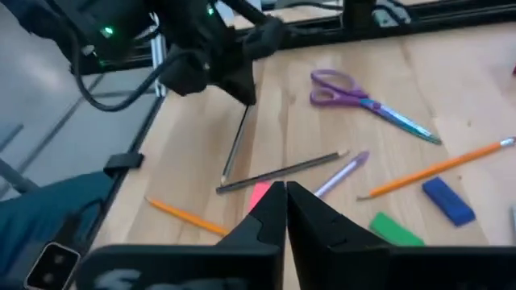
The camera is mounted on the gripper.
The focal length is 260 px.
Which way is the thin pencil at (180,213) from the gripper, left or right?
left
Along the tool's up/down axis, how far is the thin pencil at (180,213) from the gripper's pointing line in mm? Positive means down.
129
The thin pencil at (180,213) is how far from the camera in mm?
311
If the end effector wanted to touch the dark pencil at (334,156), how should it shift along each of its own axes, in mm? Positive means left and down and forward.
(-81, 70, 202)
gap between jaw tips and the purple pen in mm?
227
